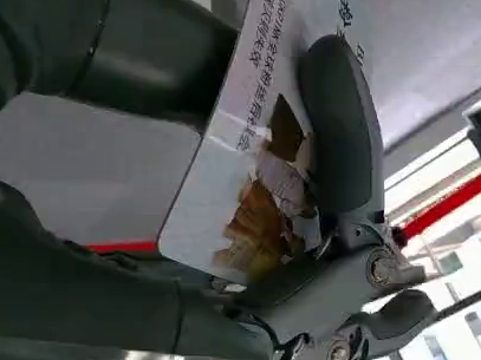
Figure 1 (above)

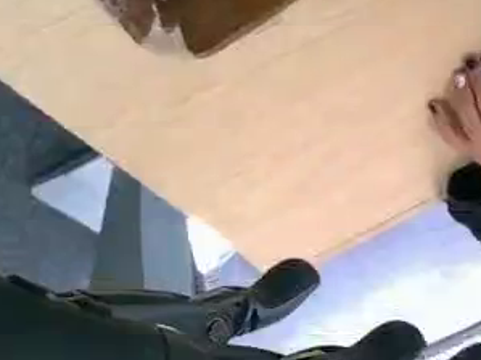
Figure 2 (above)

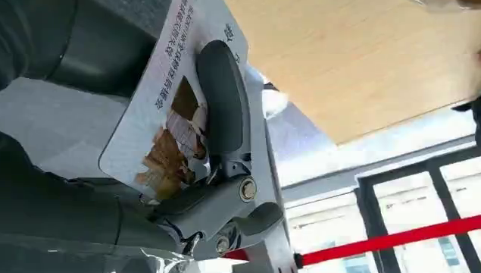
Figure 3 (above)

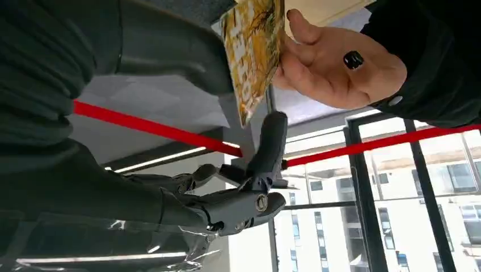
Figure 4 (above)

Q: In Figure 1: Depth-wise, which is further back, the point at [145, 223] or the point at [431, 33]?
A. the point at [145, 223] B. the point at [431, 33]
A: A
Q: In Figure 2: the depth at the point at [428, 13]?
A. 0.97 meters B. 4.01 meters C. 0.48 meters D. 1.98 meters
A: C
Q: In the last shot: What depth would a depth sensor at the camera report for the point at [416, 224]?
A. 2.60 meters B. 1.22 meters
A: A
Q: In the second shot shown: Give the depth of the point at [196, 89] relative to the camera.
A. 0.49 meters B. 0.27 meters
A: A
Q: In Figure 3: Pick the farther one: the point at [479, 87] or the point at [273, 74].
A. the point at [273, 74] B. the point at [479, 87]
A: B
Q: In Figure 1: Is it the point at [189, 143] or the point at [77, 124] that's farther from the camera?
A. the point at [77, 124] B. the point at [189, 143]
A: B
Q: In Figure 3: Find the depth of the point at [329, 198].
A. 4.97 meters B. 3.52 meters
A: B
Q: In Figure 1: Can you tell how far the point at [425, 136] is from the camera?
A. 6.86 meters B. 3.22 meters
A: B
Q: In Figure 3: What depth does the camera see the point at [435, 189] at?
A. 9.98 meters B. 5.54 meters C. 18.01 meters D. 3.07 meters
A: D
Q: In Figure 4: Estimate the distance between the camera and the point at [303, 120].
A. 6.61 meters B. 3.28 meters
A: B
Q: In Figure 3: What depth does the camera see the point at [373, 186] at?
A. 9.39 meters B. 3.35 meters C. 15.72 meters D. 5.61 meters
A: B
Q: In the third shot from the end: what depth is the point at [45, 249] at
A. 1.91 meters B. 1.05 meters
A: A
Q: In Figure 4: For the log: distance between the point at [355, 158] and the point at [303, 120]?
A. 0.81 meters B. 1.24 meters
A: A
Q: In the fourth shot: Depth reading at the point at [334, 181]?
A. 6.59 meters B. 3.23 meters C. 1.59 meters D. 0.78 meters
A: B
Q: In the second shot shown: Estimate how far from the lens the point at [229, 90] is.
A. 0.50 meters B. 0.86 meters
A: A
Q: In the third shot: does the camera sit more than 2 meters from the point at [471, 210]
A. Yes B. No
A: A
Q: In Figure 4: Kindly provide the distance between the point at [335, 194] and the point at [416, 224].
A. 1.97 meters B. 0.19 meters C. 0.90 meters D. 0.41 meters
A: C
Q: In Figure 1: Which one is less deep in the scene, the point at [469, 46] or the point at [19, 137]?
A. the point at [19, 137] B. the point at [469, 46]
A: A
